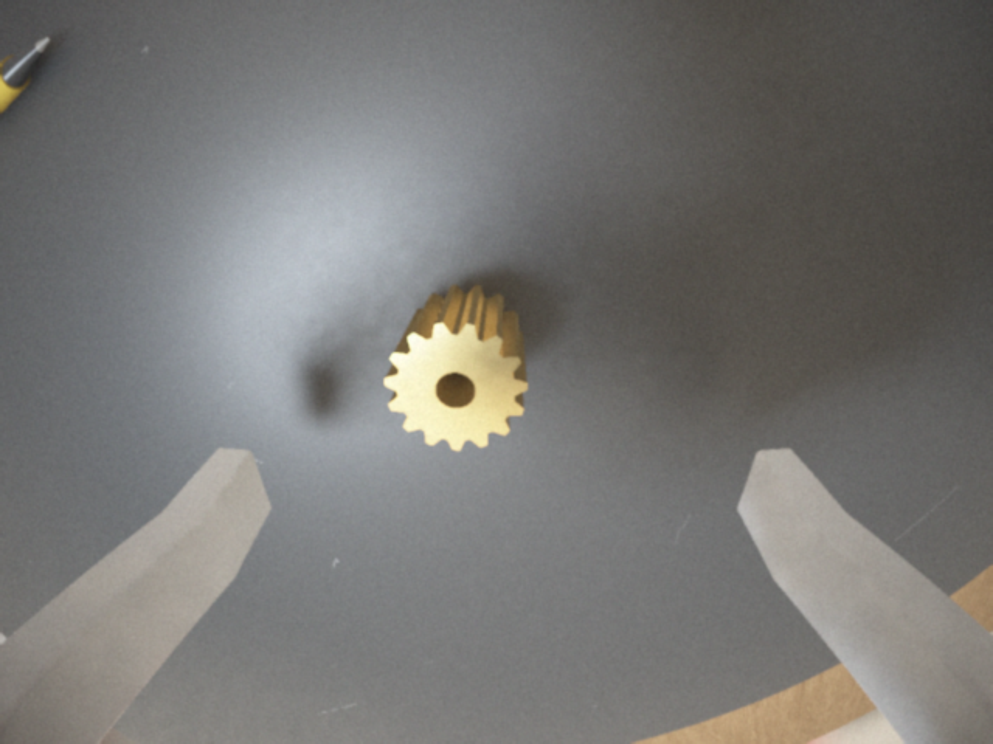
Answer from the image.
Sideways move to line up with the gear, please. Use metres. Format: JSON Positive means right.
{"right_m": -0.006}

To grab the point at (948, 487), do I steer left or right? Format: JSON
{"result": "right"}

How much should the hand move in the plane perpendicular to the gripper's axis to point right at the point at (517, 702)? Use metres. Format: JSON Count right and down as positive.
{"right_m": 0.007, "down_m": 0.147}

Is the point at (536, 354) less than 0.016 m from the gripper's fingertips? Format: JSON
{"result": false}

